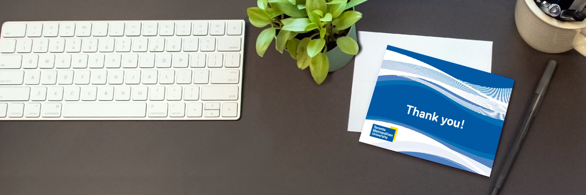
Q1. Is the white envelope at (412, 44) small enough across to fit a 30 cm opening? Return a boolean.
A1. True

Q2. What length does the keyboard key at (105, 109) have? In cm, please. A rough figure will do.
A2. 10 cm.

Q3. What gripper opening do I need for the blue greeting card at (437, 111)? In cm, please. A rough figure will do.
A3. 12 cm.

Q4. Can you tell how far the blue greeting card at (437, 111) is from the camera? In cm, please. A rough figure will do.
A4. 47 cm.

